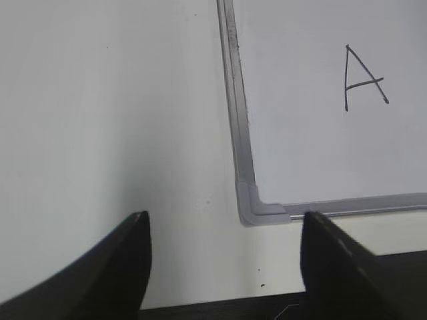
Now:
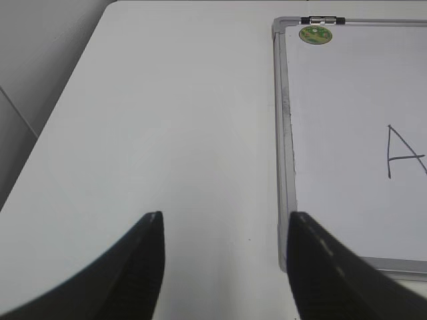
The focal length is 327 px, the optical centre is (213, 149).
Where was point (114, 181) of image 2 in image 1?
[50, 161]
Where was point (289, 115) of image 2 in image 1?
[236, 47]
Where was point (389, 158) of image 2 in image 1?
[346, 87]
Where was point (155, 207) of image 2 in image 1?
[103, 185]
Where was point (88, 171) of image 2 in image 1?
[16, 154]
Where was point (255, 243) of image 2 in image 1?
[214, 206]
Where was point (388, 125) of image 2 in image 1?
[346, 45]
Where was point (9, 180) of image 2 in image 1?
out of view
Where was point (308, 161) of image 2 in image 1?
[262, 105]
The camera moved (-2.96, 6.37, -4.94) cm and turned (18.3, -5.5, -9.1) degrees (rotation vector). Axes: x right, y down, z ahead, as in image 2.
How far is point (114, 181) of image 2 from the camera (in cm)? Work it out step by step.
In image 1: (50, 161)
Lens distortion: small
With the camera's turn undone = (50, 161) rotated by (-18.3, 5.5, 9.1) degrees = (72, 243)
Parallax in y = 243 - 181 = 62 px
Pixels from centre = 243 - 149 = 94 px
Depth = (focal length × move down - pixels from centre × move ahead) / parallax = (327 × 6.37 - 94 × (-4.94)) / 62 = (2082.99 - (-464.36)) / 62 = 2547.35 / 62 = 41.1 cm
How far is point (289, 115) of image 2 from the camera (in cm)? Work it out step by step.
In image 1: (236, 47)
Lens distortion: small
With the camera's turn undone = (236, 47) rotated by (-18.3, 5.5, 9.1) degrees = (274, 161)
Parallax in y = 161 - 115 = 46 px
Pixels from centre = 161 - 149 = 12 px
Depth = (focal length × move down - pixels from centre × move ahead) / parallax = (327 × 6.37 - 12 × (-4.94)) / 46 = (2082.99 - (-59.28)) / 46 = 2142.27 / 46 = 46.6 cm
